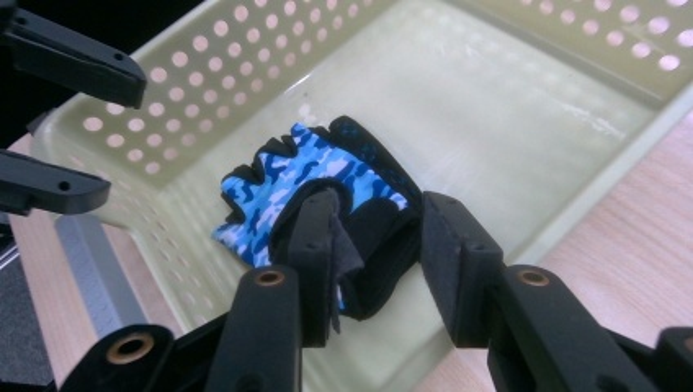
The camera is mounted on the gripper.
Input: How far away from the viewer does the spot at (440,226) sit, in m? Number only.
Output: 0.085
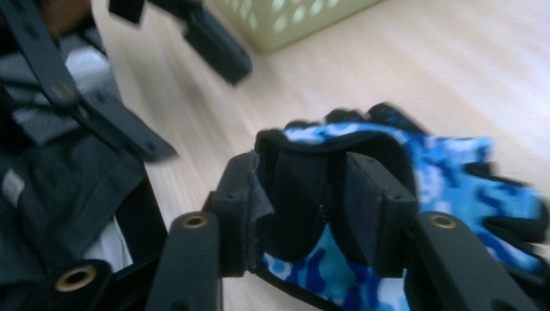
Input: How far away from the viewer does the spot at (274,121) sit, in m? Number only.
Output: 0.182
